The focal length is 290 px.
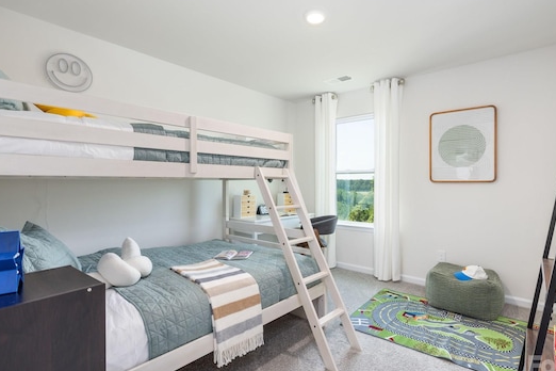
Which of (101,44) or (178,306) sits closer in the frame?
(178,306)

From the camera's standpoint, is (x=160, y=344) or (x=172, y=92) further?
(x=172, y=92)

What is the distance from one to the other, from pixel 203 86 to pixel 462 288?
3.32 metres

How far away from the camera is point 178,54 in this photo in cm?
294

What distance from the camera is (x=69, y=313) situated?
83 cm

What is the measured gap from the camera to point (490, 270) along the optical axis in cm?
276

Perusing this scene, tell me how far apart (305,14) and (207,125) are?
1.11 m

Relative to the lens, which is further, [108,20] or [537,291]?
[108,20]

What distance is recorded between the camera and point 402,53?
2.75 metres

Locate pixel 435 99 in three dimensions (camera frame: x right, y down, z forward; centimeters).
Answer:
(175, -95, 316)

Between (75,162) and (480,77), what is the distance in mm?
3462

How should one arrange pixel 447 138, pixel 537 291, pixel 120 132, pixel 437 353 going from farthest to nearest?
pixel 447 138 > pixel 437 353 > pixel 120 132 > pixel 537 291

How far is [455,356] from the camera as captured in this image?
1911mm

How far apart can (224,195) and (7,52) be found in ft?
6.54

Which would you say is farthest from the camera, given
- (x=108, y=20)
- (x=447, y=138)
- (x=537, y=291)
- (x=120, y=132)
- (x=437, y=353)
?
(x=447, y=138)

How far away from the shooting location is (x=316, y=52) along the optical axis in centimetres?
279

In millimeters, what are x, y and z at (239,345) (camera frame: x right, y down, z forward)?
(-215, 918, 1688)

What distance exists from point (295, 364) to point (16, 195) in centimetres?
233

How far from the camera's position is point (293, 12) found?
2.15 metres

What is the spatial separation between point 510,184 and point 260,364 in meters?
2.76

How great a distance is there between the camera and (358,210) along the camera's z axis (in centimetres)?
393

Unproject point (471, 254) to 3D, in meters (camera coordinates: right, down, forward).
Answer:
(2.02, 0.72, 2.93)

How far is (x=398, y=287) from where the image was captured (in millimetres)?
3210
